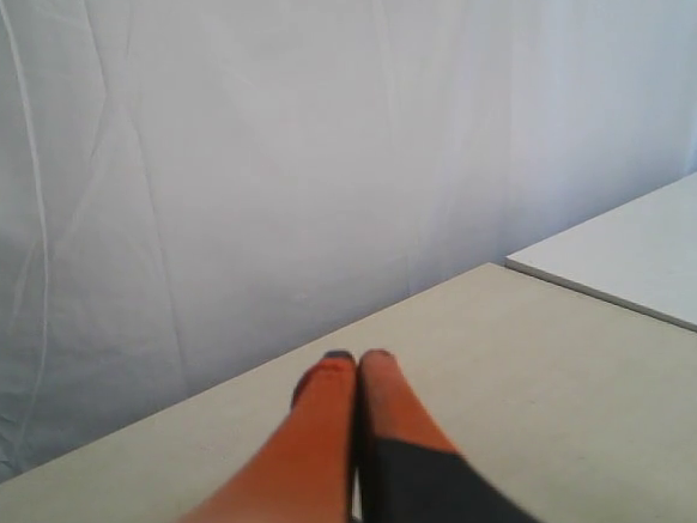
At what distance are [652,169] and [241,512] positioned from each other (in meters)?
1.69

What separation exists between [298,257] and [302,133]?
20.1 cm

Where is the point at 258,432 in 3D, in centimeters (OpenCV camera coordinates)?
(-10.7, 20.3, 71.3)

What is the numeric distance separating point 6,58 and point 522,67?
0.86 metres

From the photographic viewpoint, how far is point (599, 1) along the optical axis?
3.858 ft

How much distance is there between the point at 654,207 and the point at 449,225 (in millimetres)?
537

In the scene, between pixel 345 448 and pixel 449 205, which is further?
pixel 449 205

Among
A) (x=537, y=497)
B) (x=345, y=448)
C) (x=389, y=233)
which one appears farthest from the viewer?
(x=389, y=233)

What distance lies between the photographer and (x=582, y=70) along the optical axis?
1217mm

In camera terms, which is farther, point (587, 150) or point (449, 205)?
point (587, 150)

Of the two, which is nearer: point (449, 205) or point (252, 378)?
point (252, 378)

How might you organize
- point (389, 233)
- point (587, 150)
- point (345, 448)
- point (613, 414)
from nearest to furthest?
point (345, 448) → point (613, 414) → point (389, 233) → point (587, 150)

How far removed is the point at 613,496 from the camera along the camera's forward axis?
0.61m

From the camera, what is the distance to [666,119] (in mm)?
1489

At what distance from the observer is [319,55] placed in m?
0.86

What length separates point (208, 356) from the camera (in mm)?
916

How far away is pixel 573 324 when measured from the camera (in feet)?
3.02

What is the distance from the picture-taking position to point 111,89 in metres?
0.72

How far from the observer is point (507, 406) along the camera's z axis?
74.9 centimetres

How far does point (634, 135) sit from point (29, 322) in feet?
4.40

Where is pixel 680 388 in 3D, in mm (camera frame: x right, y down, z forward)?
(426, 162, 767)

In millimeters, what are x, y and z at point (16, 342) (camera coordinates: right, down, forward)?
(-409, 100, 742)

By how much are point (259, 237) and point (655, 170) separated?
115.8 centimetres
